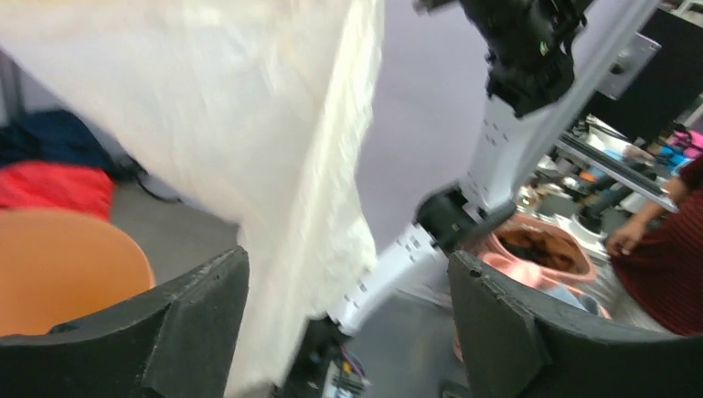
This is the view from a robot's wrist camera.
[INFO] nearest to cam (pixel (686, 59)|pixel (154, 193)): Pixel (686, 59).
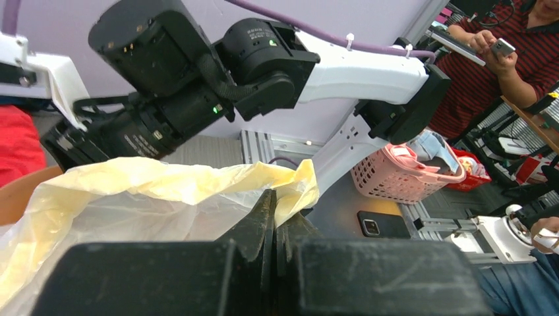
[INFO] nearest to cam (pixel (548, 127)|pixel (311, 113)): Pixel (311, 113).
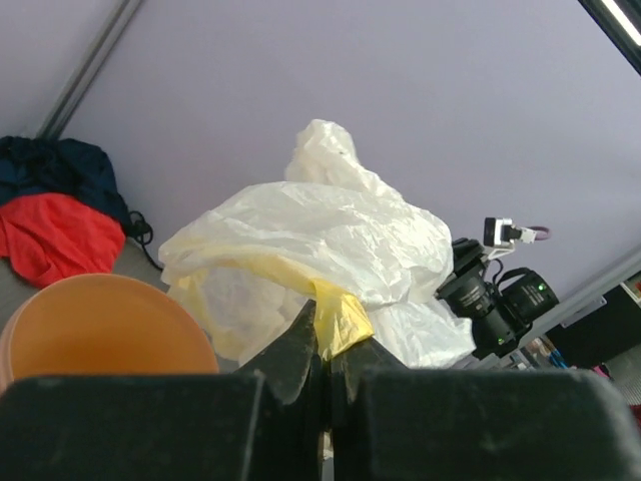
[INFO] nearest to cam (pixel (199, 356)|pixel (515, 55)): Pixel (199, 356).
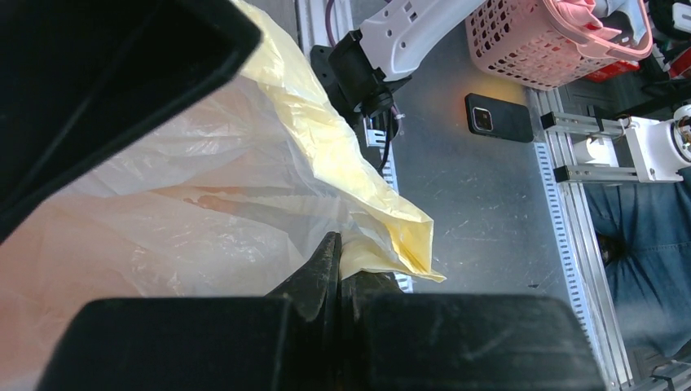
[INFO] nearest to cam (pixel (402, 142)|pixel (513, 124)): Pixel (402, 142).
